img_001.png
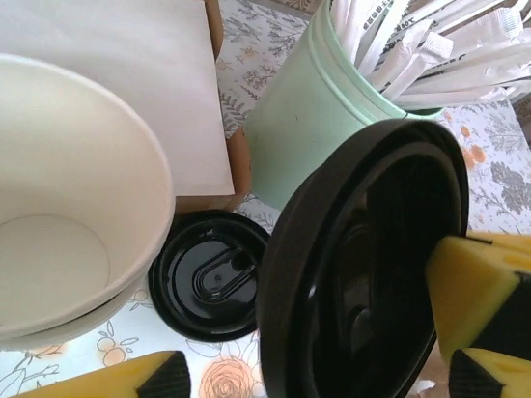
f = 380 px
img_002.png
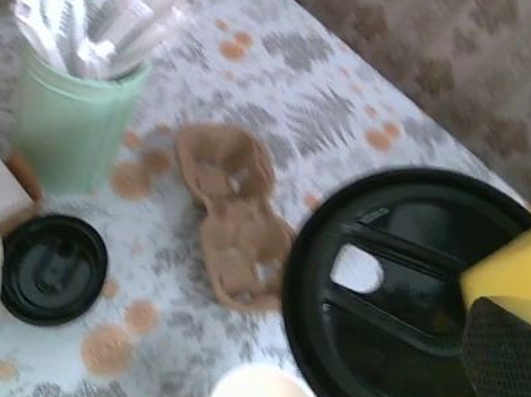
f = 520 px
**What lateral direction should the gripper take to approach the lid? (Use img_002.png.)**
left

